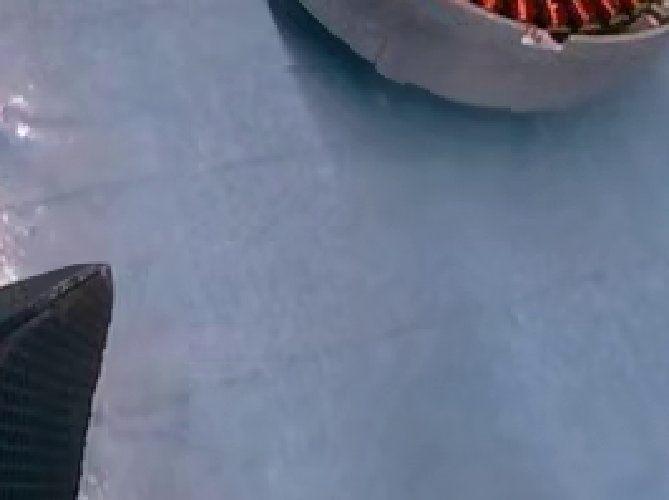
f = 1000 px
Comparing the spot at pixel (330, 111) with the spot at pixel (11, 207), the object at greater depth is the spot at pixel (330, 111).
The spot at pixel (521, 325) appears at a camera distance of 180 mm.
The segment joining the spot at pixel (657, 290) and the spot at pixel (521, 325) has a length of 31 mm.
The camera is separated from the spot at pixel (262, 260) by 172 mm.
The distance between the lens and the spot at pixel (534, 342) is 179 mm.
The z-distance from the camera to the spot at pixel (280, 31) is 190 mm.
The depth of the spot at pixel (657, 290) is 191 mm.
